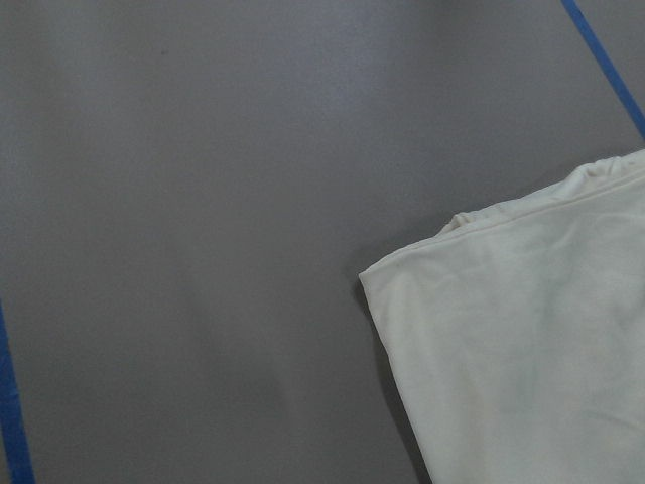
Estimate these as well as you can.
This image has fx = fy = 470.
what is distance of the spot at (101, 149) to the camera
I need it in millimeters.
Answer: It's about 264 mm away.
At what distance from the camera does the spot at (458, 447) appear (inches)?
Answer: It's roughly 9 in from the lens.
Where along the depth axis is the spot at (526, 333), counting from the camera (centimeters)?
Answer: The spot at (526, 333) sits about 25 cm away.
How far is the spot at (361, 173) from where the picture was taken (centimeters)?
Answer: I'd say 28 cm.
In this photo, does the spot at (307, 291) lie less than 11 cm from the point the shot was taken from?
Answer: No.
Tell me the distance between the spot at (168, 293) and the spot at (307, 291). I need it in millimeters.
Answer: It comes to 73 mm.
